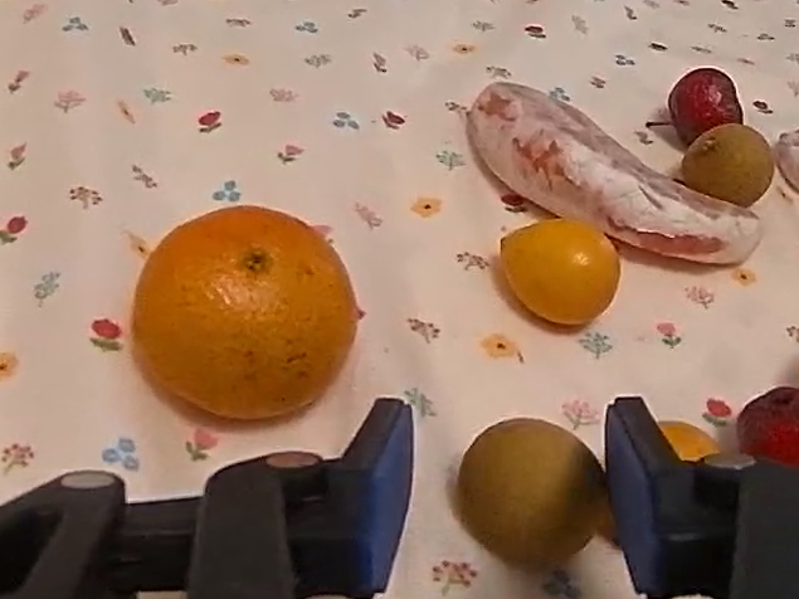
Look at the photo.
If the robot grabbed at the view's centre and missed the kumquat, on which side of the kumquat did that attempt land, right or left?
Left
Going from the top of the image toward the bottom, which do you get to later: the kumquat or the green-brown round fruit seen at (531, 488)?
The green-brown round fruit
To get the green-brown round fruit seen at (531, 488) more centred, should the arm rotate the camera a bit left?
No
